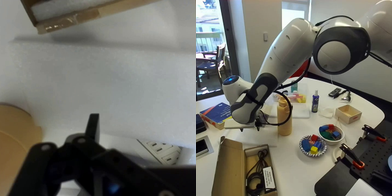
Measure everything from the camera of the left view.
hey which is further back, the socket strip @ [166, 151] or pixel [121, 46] socket strip @ [166, 151]
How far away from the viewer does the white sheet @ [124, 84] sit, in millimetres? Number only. 242
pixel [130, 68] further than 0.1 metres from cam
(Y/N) Y
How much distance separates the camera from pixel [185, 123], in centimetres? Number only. 24.8
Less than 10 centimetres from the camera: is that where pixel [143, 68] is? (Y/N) N
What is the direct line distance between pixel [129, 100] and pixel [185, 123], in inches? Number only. 3.1
